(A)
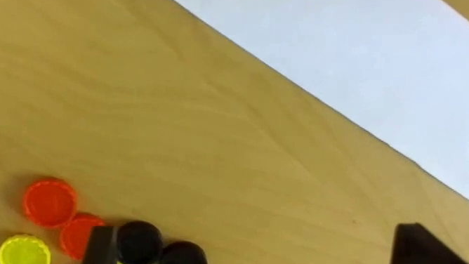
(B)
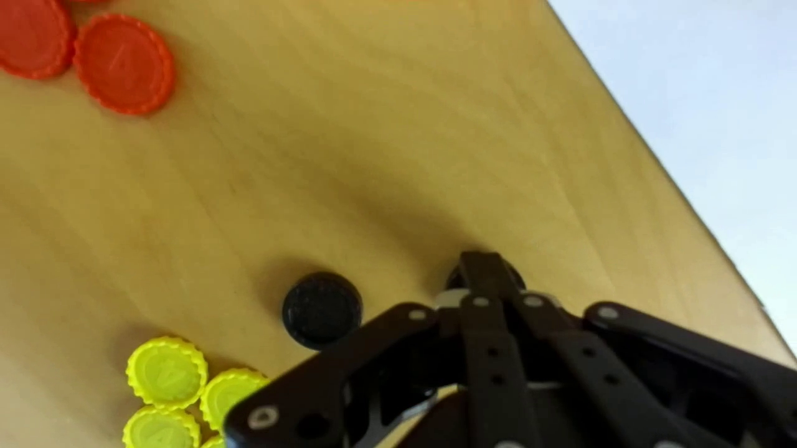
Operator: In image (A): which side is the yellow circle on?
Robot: Left
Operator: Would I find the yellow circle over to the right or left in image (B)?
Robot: Left
